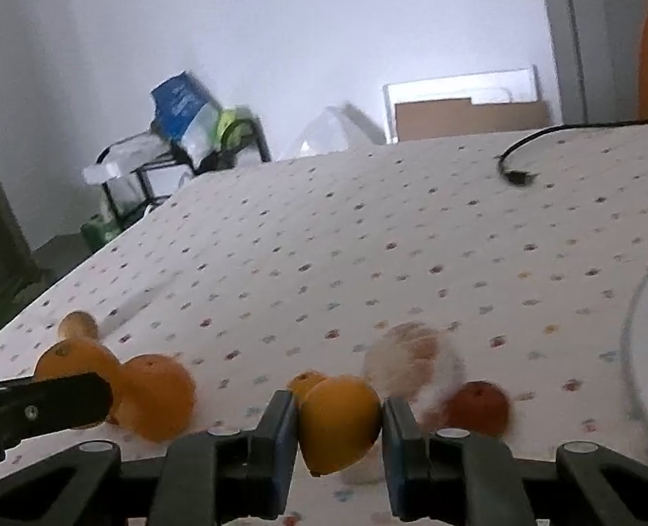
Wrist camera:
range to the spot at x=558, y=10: 1443 mm
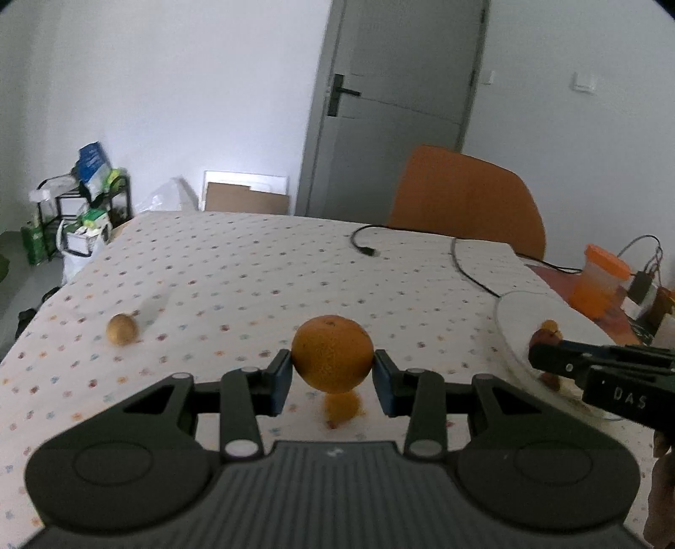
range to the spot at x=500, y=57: 1163 mm
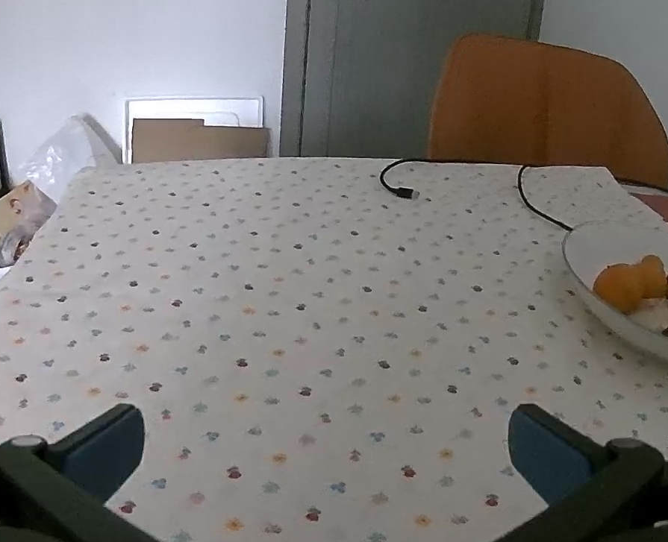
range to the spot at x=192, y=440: 281 mm
